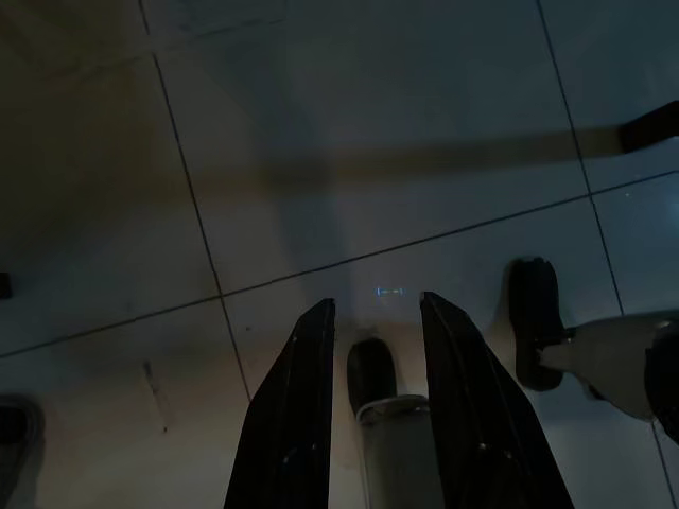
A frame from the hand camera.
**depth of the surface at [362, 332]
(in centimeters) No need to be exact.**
65cm

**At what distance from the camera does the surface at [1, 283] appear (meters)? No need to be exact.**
0.63m

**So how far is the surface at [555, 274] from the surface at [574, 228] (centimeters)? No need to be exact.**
7cm

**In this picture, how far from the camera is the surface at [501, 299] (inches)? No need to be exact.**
26in

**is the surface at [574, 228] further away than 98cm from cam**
Nope

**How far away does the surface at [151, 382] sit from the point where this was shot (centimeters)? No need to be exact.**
63cm

